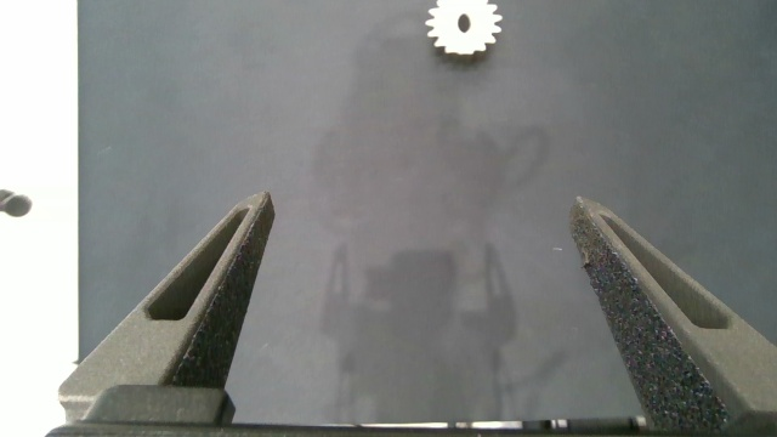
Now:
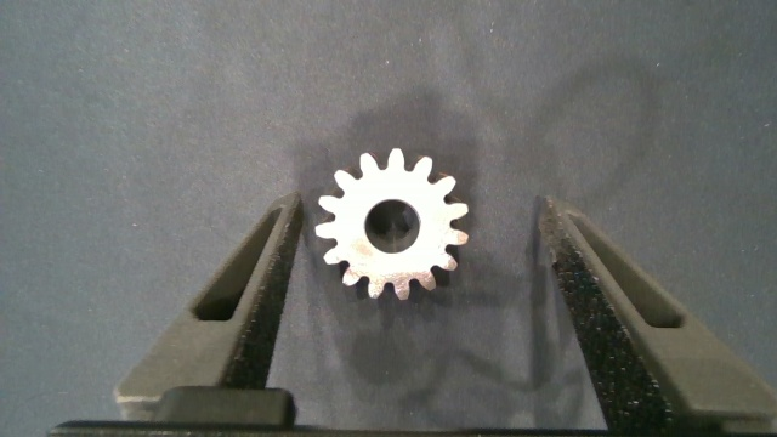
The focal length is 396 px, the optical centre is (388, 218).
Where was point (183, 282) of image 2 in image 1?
[358, 65]
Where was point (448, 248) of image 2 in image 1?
[490, 59]
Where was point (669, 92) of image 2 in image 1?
out of view
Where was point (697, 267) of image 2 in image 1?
[620, 82]
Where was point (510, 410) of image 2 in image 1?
[517, 151]
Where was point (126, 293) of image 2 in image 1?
[329, 67]
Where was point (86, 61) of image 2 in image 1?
out of view
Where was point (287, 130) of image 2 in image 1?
[420, 0]
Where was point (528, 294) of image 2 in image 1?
[530, 87]
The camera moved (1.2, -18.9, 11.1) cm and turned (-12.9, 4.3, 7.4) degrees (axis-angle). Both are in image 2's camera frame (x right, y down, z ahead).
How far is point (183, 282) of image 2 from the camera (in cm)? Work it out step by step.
In image 1: (358, 65)
Lens distortion: small
Corrected for the turn = (358, 65) rotated by (12.9, -4.3, -7.4) degrees = (294, -43)
Shift in y = -43 - 282 = -325 px
Pixels from centre = -43 - 218 = -261 px
Depth = (focal length · move down - pixels from centre · move ahead) / shift = (396 · (-18.9) - (-261) · 11.1) / (-325) = (-7484.4 - (-2897.1)) / (-325) = -4587.3 / (-325) = 14.1 cm
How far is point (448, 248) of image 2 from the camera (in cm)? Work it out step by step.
In image 1: (490, 59)
Lens distortion: small
Corrected for the turn = (490, 59) rotated by (12.9, -4.3, -7.4) degrees = (440, -65)
Shift in y = -65 - 248 = -313 px
Pixels from centre = -65 - 218 = -283 px
Depth = (focal length · move down - pixels from centre · move ahead) / shift = (396 · (-18.9) - (-283) · 11.1) / (-313) = (-7484.4 - (-3141.3)) / (-313) = -4343.1 / (-313) = 13.9 cm
